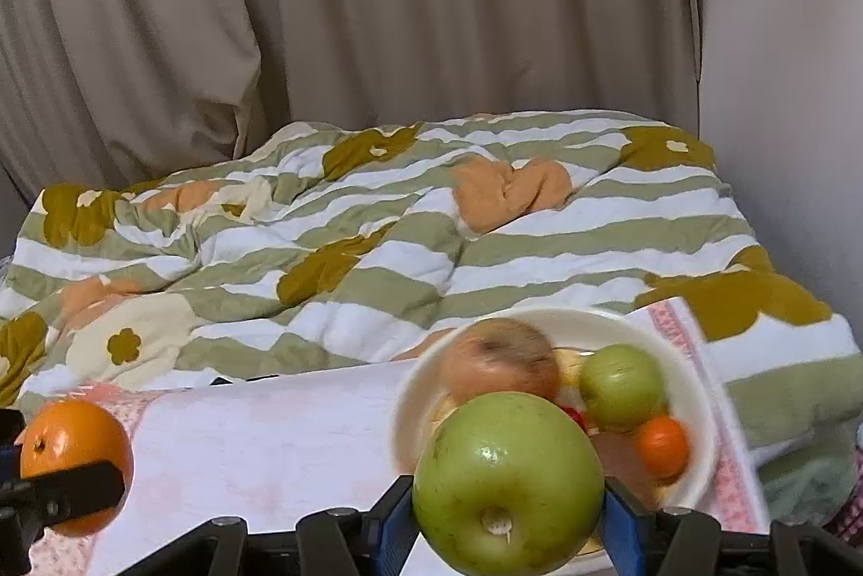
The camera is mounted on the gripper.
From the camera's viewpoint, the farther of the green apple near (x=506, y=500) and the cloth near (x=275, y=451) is the cloth.
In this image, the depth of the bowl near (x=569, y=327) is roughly 0.381 metres.
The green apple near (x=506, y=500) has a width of 0.046 metres.
